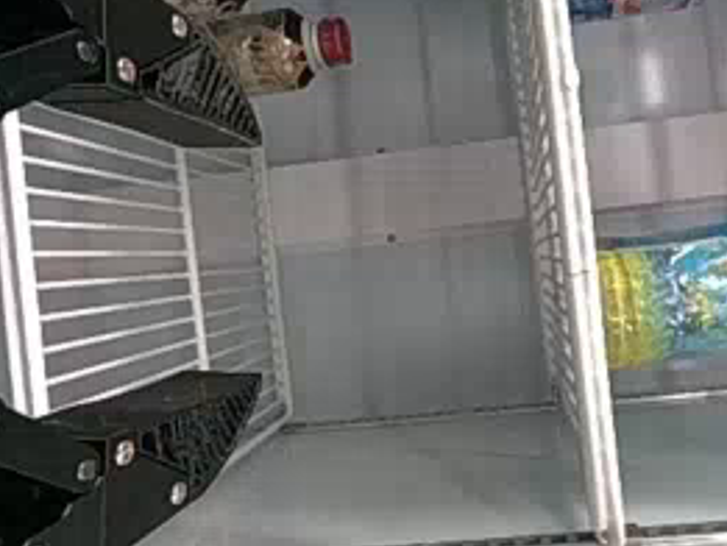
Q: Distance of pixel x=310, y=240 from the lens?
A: 649 mm.
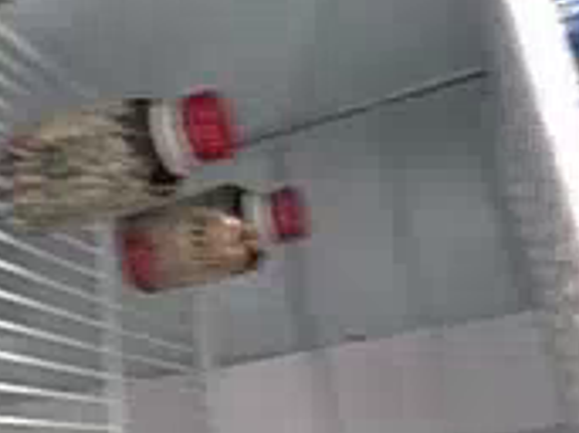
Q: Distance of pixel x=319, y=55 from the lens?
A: 560 mm.
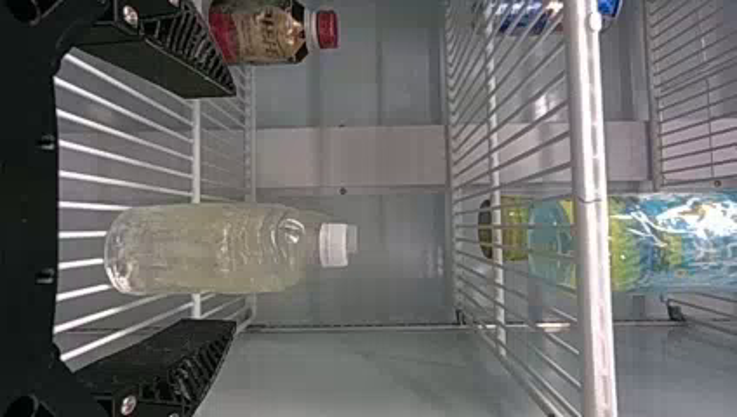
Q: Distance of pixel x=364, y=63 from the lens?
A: 549 mm.
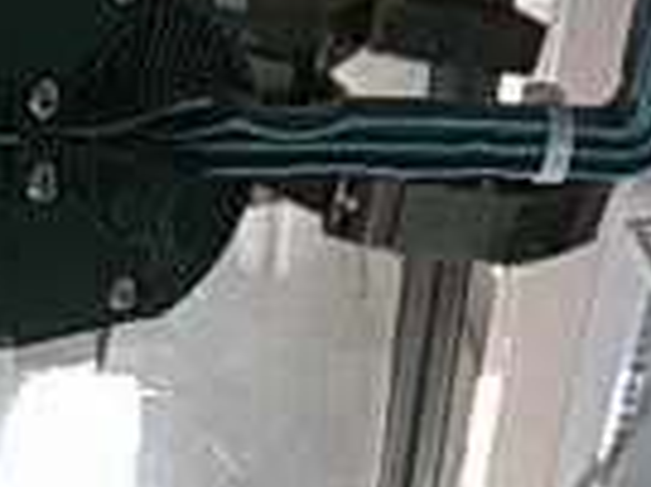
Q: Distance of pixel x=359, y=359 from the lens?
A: 749 mm.
